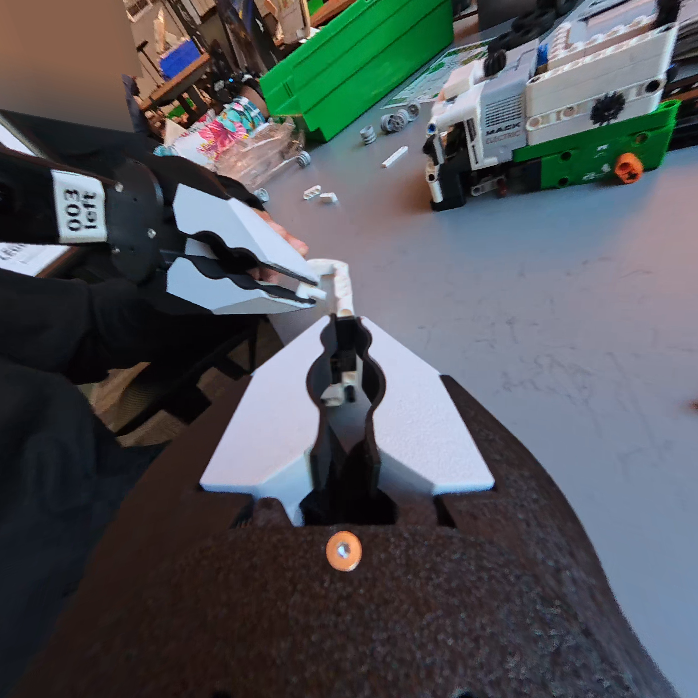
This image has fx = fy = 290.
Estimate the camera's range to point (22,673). ~149 millimetres
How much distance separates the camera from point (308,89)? ~420 millimetres
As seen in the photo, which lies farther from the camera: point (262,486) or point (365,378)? point (365,378)
